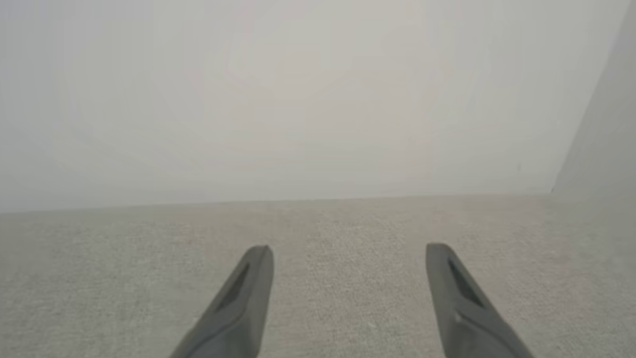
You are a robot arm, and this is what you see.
Input: Tell me the distance from the camera to the spot at column 144, row 13.
Output: Around 46 centimetres.
Input: How far does the spot at column 512, row 272 lie from the point of view of this shot?
Output: Around 27 centimetres.
Input: How far does the camera sit from the spot at column 457, row 72?
Output: Around 56 centimetres.
Input: Compare the spot at column 253, row 270 with the spot at column 422, row 322: which one is closer to the camera?
Output: The spot at column 253, row 270.
Input: Measured from the camera, is the spot at column 517, row 233 farther than the spot at column 447, row 60?
Output: No.
Input: Tell me the distance between the spot at column 422, row 322 and the spot at column 512, row 272.
Output: Around 10 centimetres.
